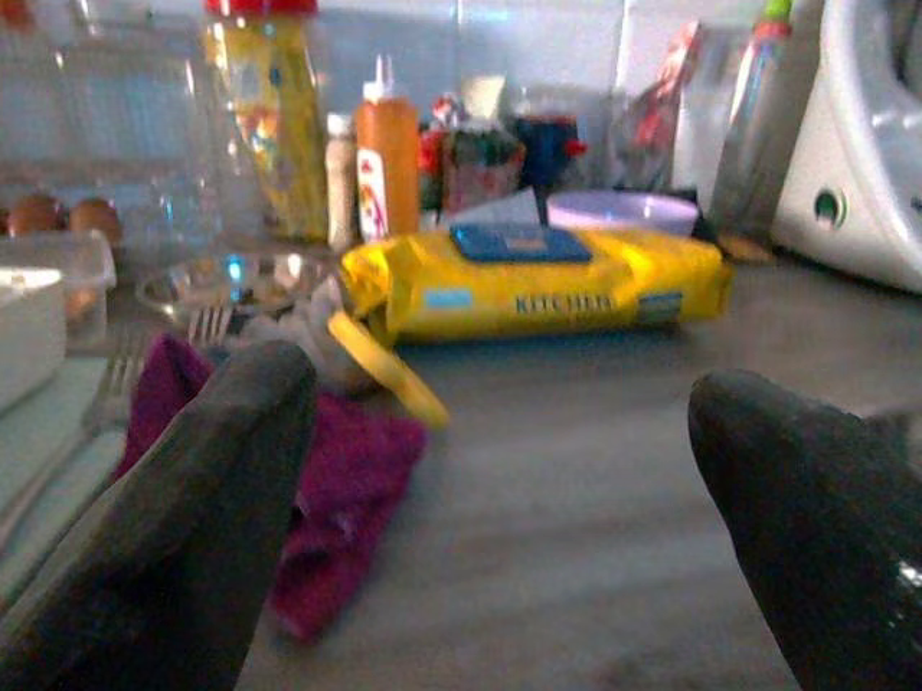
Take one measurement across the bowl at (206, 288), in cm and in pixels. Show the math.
True size ~ 12.8 cm
Edge pixels: (137, 296), (325, 275)
Apparent size = sqrt((325 - 137)**2 + (296 - 275)**2) = 189 px
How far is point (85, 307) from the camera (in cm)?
34.5
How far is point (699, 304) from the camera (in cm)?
38.0
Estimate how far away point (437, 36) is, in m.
0.626
